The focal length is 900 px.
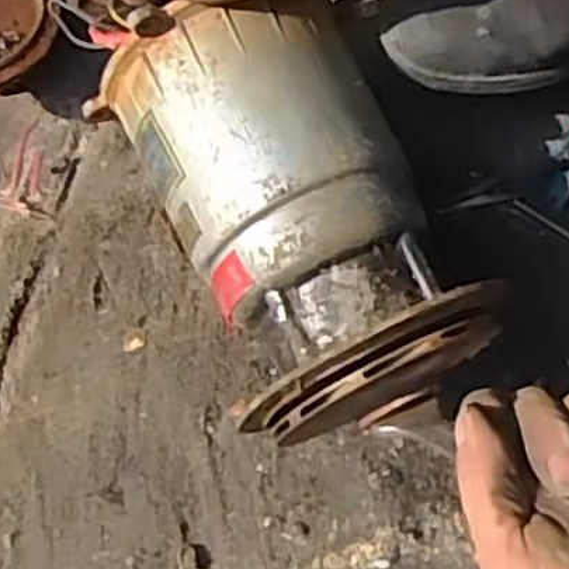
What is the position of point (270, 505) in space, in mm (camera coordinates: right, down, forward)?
(-7, 121, 520)

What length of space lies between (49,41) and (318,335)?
27.4cm

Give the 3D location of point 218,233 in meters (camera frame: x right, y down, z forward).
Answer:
(-0.032, -0.025, 0.434)

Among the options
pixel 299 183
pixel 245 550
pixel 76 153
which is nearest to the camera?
pixel 299 183

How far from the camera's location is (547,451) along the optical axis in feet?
1.14

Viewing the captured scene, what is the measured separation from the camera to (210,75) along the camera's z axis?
0.44 m

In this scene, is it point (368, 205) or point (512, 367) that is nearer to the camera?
point (368, 205)

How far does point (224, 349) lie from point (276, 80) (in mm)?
178

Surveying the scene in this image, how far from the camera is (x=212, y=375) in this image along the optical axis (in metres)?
0.54

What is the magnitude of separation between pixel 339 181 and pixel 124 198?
0.20m

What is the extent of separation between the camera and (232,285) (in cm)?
43.9

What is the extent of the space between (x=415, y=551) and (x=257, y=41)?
0.939ft

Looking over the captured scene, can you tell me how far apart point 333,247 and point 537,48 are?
6.64 inches

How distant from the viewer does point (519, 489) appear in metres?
0.34

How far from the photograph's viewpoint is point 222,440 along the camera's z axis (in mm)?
531

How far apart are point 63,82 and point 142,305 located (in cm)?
16.2

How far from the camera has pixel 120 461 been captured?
0.53 meters

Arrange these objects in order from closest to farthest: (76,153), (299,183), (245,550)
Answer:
(299,183) < (245,550) < (76,153)

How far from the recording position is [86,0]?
0.58m

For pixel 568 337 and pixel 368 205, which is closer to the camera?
pixel 368 205

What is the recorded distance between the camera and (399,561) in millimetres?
509

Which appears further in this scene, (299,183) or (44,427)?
(44,427)

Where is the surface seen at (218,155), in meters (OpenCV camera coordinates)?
(-0.032, -0.062, 0.429)
